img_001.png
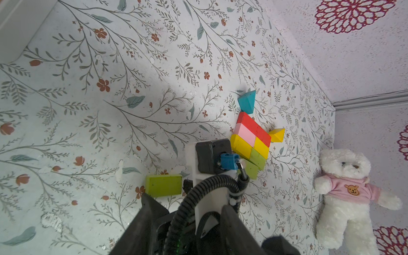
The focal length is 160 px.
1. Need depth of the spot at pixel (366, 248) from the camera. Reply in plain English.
Maybe 55.5 cm.
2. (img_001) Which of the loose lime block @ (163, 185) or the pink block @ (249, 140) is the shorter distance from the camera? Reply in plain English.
Closer: the loose lime block
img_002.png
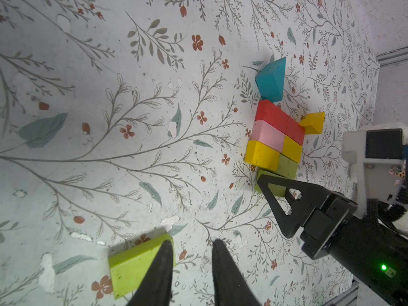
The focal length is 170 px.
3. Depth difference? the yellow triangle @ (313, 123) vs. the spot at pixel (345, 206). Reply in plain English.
Something like 13.1 cm.
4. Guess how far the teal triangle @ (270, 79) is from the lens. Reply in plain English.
23.8 cm or so.
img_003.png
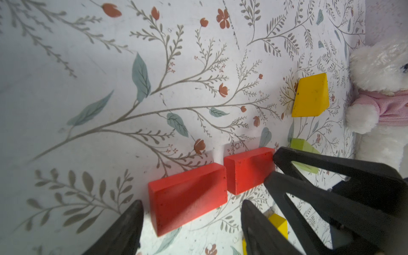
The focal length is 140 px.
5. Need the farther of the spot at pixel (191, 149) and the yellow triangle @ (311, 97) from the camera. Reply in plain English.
It's the yellow triangle @ (311, 97).
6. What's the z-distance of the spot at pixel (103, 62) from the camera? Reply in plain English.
I'd estimate 8.4 cm.
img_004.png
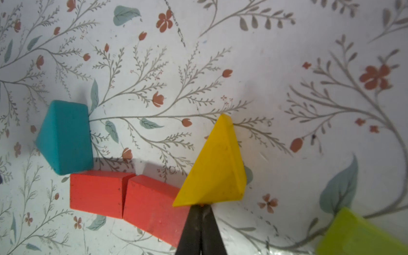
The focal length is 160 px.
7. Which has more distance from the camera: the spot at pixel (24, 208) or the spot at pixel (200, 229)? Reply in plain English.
It would be the spot at pixel (24, 208).
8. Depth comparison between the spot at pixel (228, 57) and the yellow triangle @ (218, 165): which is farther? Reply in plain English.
I'd go with the spot at pixel (228, 57).
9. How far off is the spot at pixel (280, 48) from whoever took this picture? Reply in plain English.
Around 10.3 cm.
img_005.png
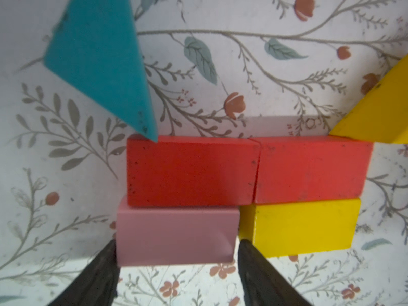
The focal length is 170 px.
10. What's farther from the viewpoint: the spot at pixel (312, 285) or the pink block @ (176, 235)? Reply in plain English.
The spot at pixel (312, 285) is further away.
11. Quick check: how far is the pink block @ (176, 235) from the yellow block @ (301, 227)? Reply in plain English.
roughly 6.9 cm
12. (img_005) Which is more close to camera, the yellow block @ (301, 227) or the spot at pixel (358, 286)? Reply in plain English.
It's the yellow block @ (301, 227).
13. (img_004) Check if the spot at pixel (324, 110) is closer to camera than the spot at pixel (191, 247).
No.
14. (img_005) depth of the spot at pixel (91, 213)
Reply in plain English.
It's roughly 8.8 cm from the lens.
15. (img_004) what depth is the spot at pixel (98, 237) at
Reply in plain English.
It's about 15.1 cm away.
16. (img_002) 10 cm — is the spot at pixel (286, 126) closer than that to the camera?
No.
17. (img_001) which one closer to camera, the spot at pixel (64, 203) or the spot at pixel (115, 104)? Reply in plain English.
The spot at pixel (64, 203) is closest.
